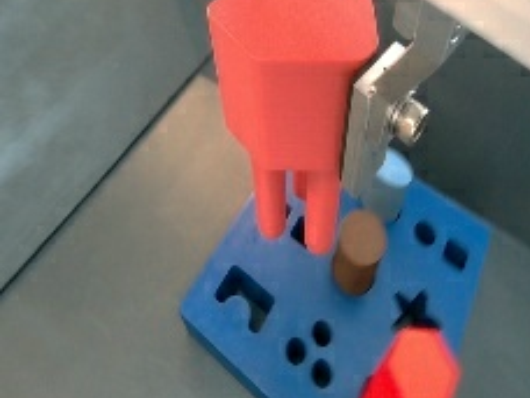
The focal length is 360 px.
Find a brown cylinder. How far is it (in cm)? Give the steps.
Position in the image: (363, 236)
Endpoints: (338, 247), (381, 258)
Size in the image = sqrt((381 - 338)^2 + (258 - 247)^2) = 44 px
True size ≈ 3.6 cm
Distance from the camera = focal length * true size / size in the image = 360 * 3.6 / 44 = 29.5 cm
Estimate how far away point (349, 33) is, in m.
0.111
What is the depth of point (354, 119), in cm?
11.4
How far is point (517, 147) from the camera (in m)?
0.379
